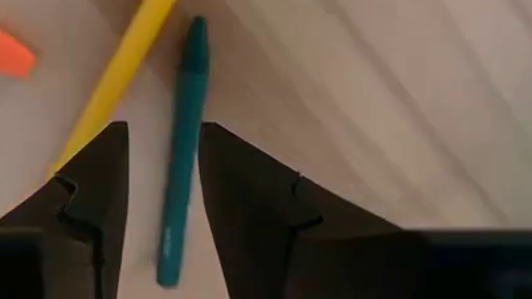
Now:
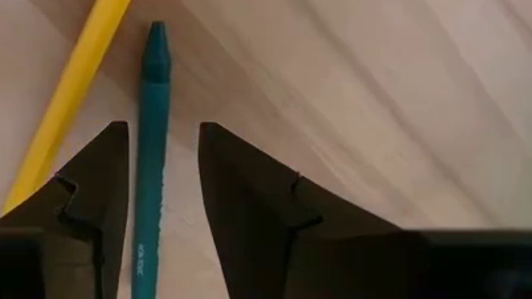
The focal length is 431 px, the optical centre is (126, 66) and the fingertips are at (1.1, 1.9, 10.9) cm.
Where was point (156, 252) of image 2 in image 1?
[182, 235]
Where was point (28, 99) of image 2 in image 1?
[77, 82]
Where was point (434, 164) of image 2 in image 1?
[449, 162]
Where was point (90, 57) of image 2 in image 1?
[138, 45]
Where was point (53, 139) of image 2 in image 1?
[98, 122]
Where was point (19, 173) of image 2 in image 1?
[61, 152]
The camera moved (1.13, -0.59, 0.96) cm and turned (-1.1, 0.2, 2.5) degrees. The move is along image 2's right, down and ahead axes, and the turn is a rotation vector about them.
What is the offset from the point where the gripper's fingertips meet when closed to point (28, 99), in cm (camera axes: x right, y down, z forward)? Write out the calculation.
Same point in image 1: (77, 82)
Lens distortion: small
Corrected for the turn = (77, 82) rotated by (1.1, -0.2, -2.5) degrees = (76, 76)
Shift in x = 76 - 28 = 48 px
Pixels from centre = 76 - 126 = -50 px
Depth = (focal length × move right - pixels from centre × move ahead) / shift = (431 × 1.13 - (-50) × 0.96) / 48 = (487.03 - (-48)) / 48 = 535.03 / 48 = 11.1 cm
Right of the camera = (x - centre x) × depth / focal length = (28 - 126) × 11.1 / 431 = -2.5 cm
Down from the camera = (y - centre y) × depth / focal length = (99 - 66) × 11.1 / 431 = 0.8 cm
Offset = (right, down, depth) - fingertips = (-2.5, 0.8, 11.1) - (1.1, 1.9, 10.9) = (-3.6, -1.1, 0.2) cm
Between the fingers? maybe
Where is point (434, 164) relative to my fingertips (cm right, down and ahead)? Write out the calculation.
Same point in image 1: (449, 162)
Lens distortion: small
Corrected for the turn = (449, 162) rotated by (1.1, -0.2, -2.5) degrees = (449, 139)
Shift in y = 139 - 164 = -25 px
Pixels from centre = 139 - 66 = 73 px
Depth = (focal length × move down - pixels from centre × move ahead) / shift = (431 × (-0.59) - 73 × 0.96) / (-25) = (-254.29 - 70.08) / (-25) = -324.37 / (-25) = 13.0 cm
Right of the camera = (x - centre x) × depth / focal length = (434 - 126) × 13.0 / 431 = 9.3 cm
Down from the camera = (y - centre y) × depth / focal length = (164 - 66) × 13.0 / 431 = 3.0 cm
Offset = (right, down, depth) - fingertips = (9.3, 3.0, 13.0) - (1.1, 1.9, 10.9) = (8.2, 1.1, 2.1) cm
Between the fingers? no
